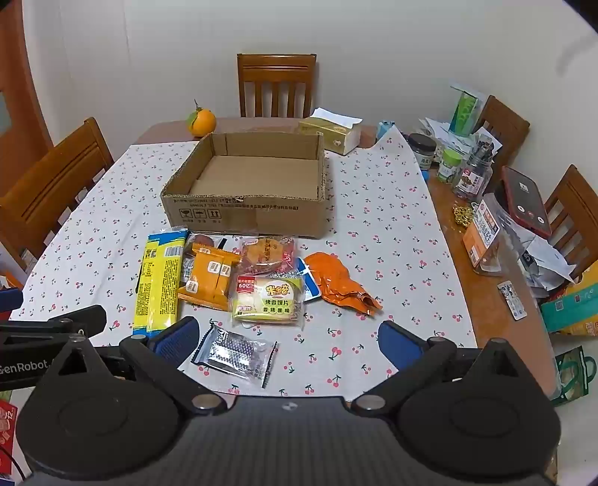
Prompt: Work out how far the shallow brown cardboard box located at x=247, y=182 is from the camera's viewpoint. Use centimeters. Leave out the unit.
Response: 52.2

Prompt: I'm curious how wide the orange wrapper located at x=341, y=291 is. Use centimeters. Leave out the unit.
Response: 4.6

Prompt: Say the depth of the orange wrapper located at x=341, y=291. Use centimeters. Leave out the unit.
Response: 35.3

